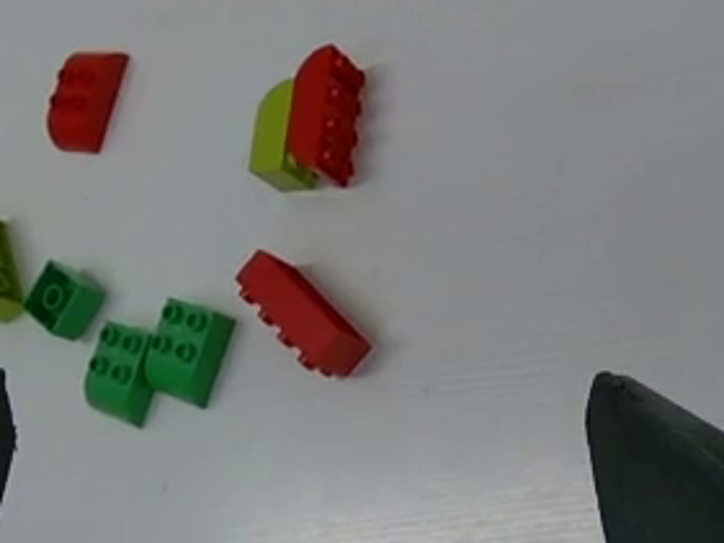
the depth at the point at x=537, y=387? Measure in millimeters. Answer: 424 millimeters
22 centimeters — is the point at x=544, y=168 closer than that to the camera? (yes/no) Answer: no
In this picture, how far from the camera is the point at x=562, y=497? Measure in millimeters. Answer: 408 millimeters
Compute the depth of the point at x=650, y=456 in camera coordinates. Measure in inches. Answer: 4.7 inches
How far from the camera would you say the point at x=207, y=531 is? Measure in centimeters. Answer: 48.0 centimeters
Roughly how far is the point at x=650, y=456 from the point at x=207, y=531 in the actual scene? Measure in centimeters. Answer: 38.9 centimeters
